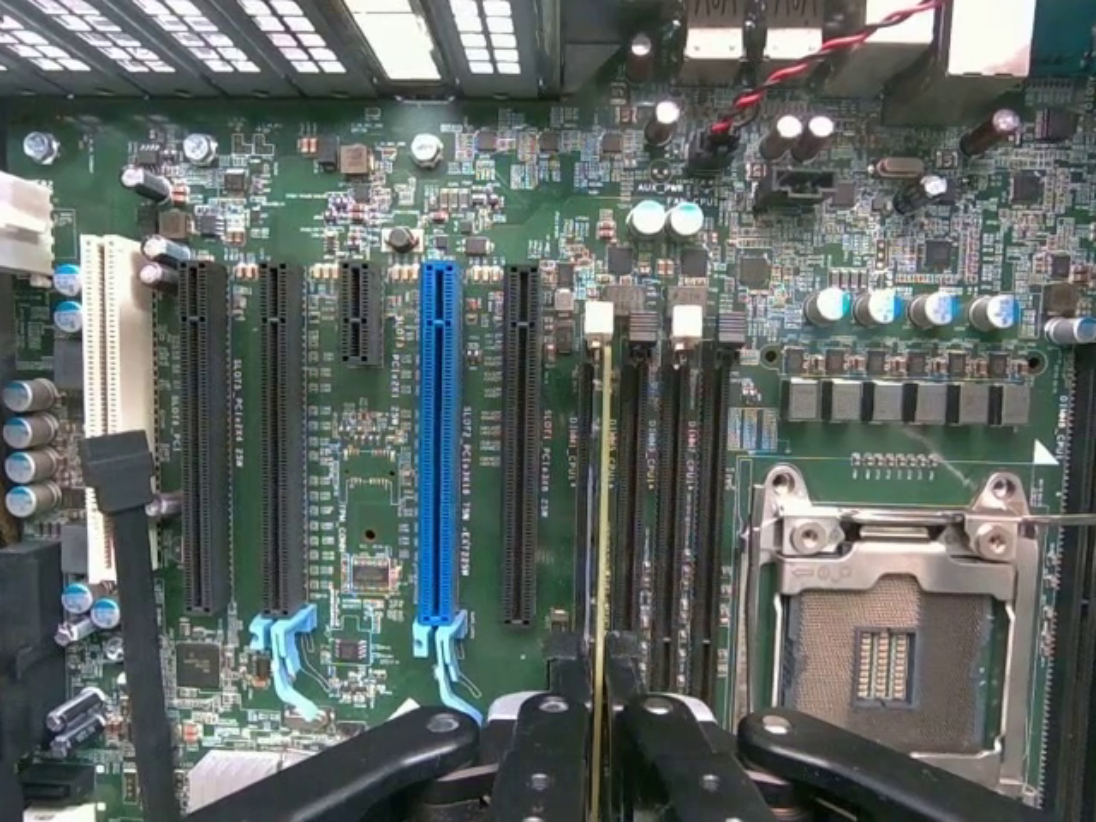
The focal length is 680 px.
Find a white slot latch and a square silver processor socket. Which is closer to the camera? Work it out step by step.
White slot latch: pixel (598, 317), depth ~ 15.4 cm
Square silver processor socket: pixel (891, 643), depth ~ 17.4 cm
Comparison: 15.4 < 17.4
Closer: white slot latch
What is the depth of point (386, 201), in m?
0.172
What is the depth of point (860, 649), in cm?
17.2
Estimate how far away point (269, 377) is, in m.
0.168
